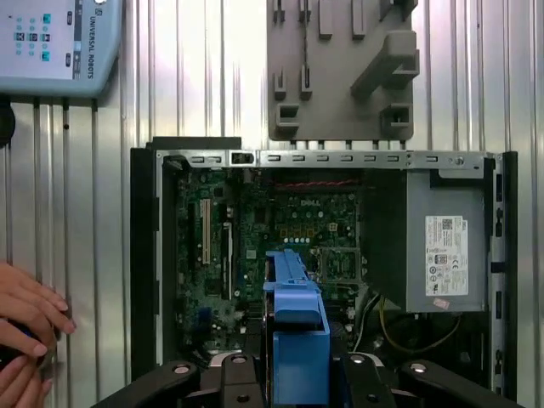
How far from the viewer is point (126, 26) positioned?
1.554 ft

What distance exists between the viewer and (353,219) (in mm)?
466

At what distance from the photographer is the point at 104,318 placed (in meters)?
0.472

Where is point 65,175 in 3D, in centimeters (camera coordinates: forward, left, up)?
(47.0, 28.7, 4.5)

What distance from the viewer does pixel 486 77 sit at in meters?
0.495

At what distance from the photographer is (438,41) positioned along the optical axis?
0.493 metres

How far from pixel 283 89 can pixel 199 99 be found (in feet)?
0.398

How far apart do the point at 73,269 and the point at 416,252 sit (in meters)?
0.445

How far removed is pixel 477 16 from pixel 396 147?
23.4 cm

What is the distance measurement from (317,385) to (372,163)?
0.751 feet

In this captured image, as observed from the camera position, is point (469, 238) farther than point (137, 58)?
No

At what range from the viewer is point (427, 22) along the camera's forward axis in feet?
1.615

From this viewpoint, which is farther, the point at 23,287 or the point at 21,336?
the point at 23,287

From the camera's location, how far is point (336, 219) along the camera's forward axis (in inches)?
18.30

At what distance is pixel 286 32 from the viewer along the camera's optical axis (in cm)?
47.5

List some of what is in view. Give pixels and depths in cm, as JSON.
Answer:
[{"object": "grey teach pendant", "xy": [51, 42], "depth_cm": 43.8}, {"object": "grey power-supply box", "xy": [445, 246], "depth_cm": 32.8}]

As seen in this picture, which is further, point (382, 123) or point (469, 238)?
point (382, 123)

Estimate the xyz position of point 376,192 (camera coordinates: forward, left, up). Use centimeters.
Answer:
(41.1, -12.9, 1.9)
